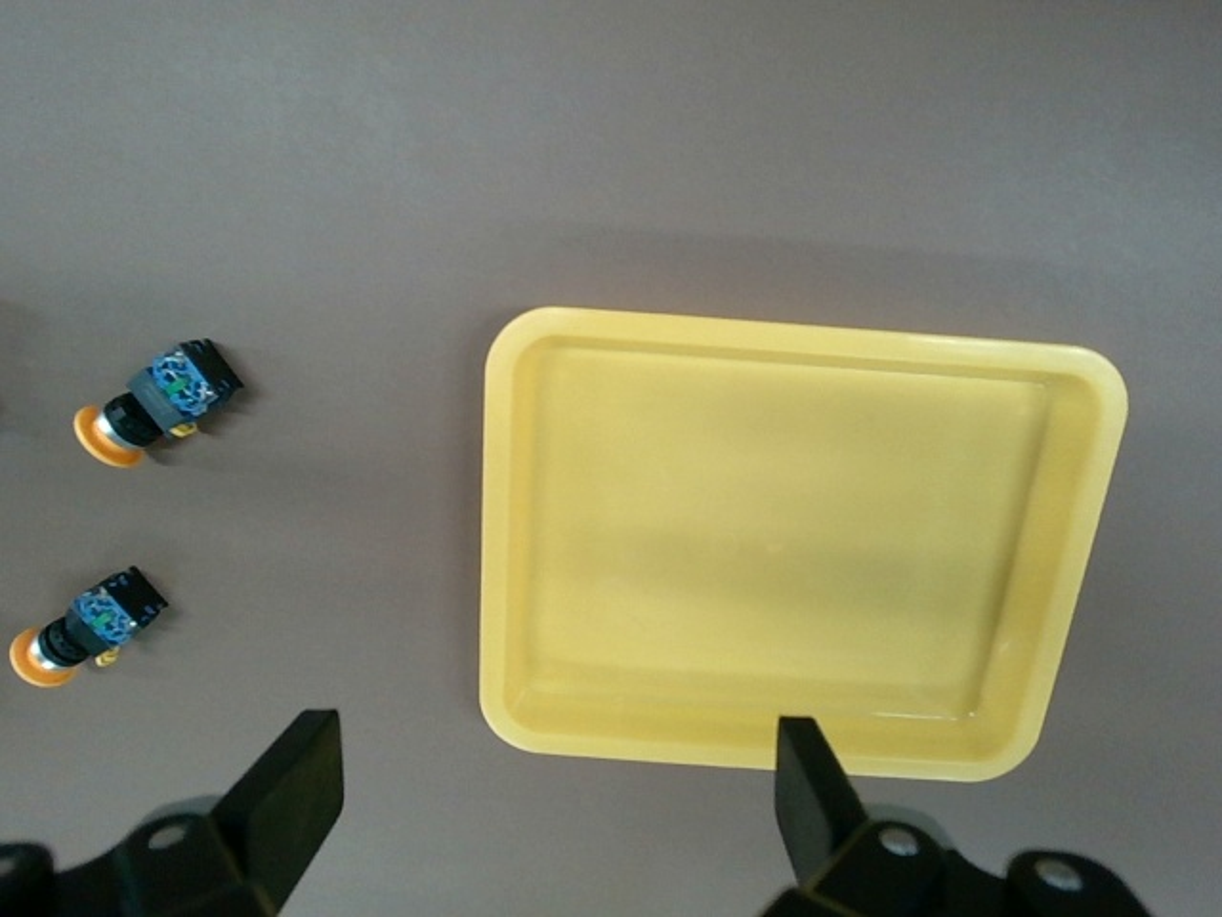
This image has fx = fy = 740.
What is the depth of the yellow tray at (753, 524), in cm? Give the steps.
Actual span ≈ 33.0 cm
Opposite edges: (483, 524), (1083, 569)
Apparent span = √((1083 - 483)² + (569 - 524)²) = 602 px
Distance from the camera = focal length · actual span / apparent span = 740 · 33.0 / 602 = 40.6 cm
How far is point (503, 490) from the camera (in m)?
0.396
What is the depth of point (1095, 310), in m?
0.393
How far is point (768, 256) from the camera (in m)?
0.389
